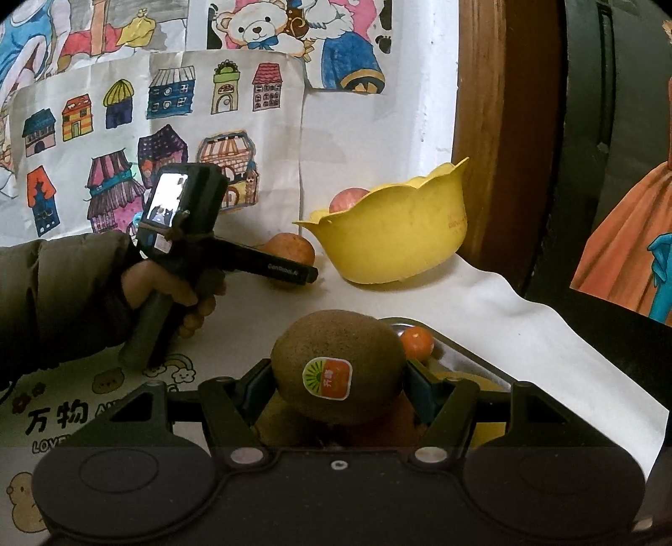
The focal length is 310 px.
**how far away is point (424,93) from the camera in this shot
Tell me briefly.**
The camera sees point (424,93) at a depth of 42.6 centimetres.

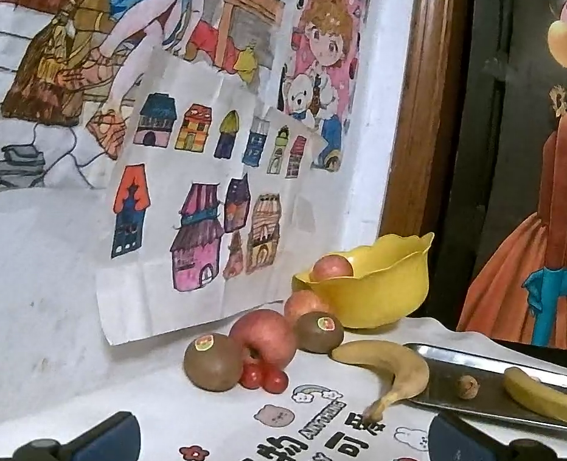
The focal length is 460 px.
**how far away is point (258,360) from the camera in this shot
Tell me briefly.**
The camera sees point (258,360) at a depth of 44.8 centimetres.

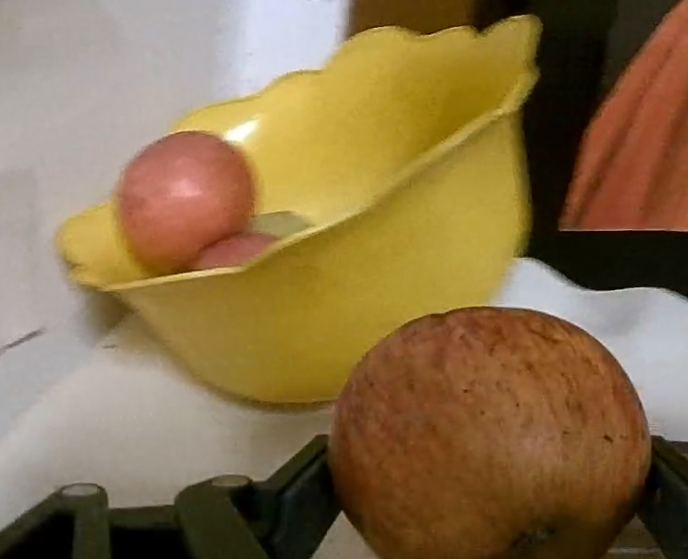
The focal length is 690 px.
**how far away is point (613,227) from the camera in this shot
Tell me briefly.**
The camera sees point (613,227) at a depth of 74.2 centimetres.

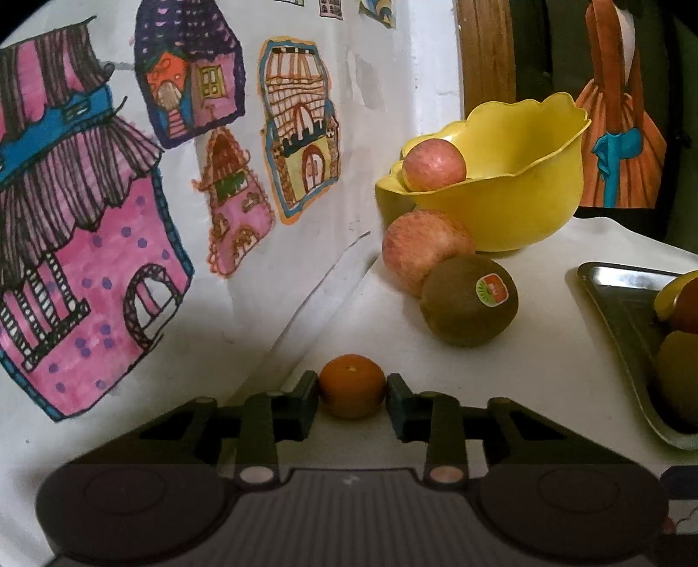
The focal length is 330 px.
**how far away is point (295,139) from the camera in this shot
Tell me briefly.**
The camera sees point (295,139) at a depth of 15.8 centimetres.

